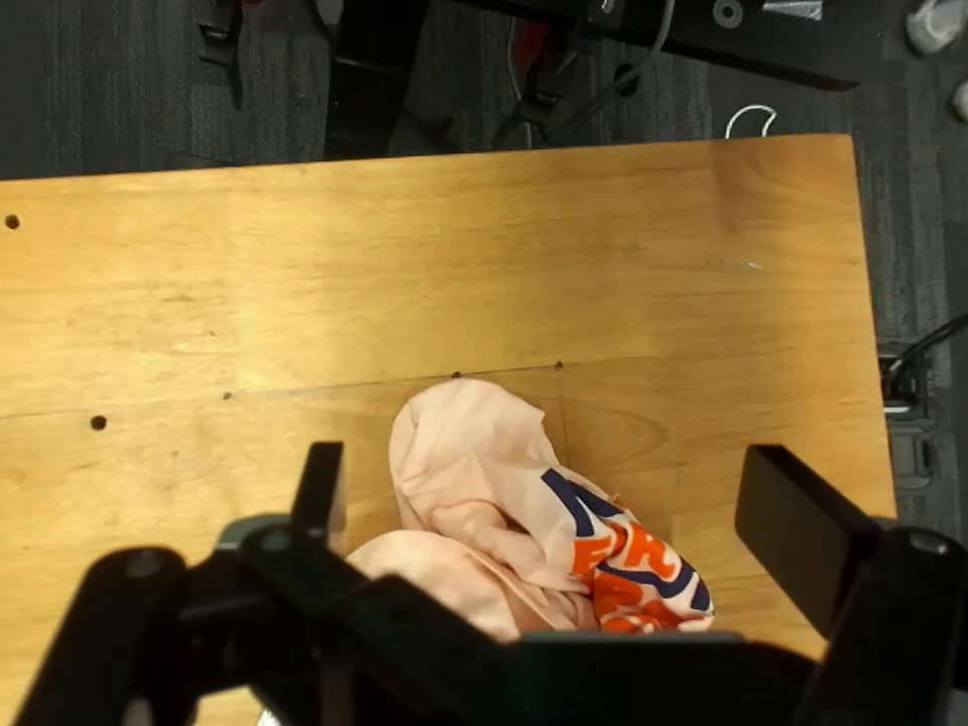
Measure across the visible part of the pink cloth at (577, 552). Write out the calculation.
Actual size ≈ 20.1 cm
Edges: (389, 458), (711, 619)
Size in the image = √((711 - 389)² + (619 - 458)²) = 360 px
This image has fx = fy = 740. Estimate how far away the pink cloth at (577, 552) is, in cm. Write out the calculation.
Depth = focal length · actual size / size in the image = 740 · 20.1 / 360 = 41.3 cm
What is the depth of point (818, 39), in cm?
46.3
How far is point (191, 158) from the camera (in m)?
1.371
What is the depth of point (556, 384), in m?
0.483
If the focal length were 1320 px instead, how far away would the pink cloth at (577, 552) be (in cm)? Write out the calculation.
Depth = focal length · actual size / size in the image = 1320 · 20.1 / 360 = 73.7 cm
